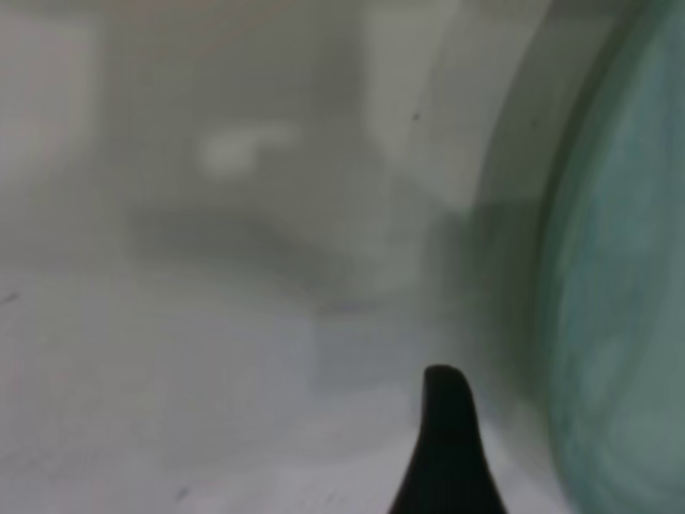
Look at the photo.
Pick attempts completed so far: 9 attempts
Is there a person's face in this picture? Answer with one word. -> No
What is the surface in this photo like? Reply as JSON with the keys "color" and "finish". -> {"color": "pale grey", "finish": "smooth and slightly reflective"}
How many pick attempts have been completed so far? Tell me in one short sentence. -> So far, 9 attempts have been completed.
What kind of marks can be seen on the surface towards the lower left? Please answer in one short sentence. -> There are a few small dark specks and faint pale flecks there.
What is the distance between the camera and pixel x=334, y=479? No need to be exact. -> about 155 millimeters
